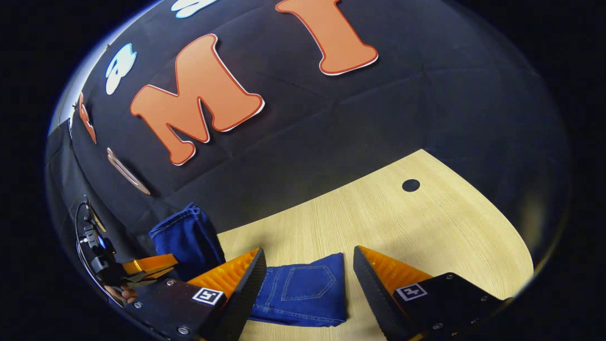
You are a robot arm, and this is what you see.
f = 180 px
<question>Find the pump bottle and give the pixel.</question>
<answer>I can't spot any pump bottle.</answer>
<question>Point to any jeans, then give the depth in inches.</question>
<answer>303,295, 11 inches</answer>
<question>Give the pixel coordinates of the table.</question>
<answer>392,220</answer>
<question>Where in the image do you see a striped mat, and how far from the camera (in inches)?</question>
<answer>This photo doesn't show any striped mat.</answer>
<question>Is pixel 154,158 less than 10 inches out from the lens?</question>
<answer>No</answer>
